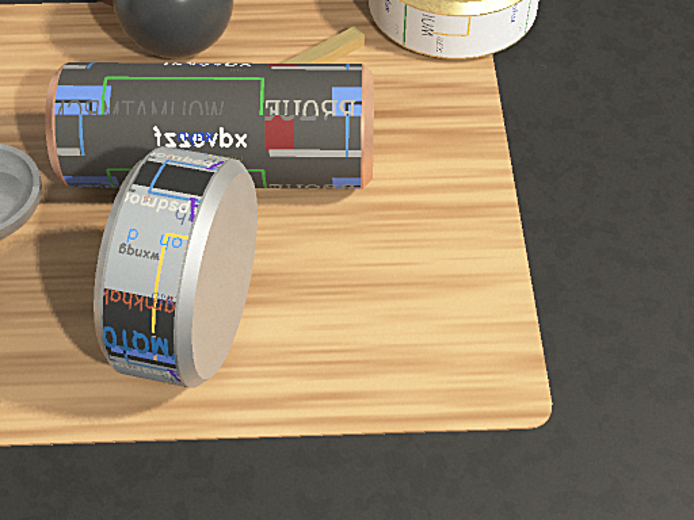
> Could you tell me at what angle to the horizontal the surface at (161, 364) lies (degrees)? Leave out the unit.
89
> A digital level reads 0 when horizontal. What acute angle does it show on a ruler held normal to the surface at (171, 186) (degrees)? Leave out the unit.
86
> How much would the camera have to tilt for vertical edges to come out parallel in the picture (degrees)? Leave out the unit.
53
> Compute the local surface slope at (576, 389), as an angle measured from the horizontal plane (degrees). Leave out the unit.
0
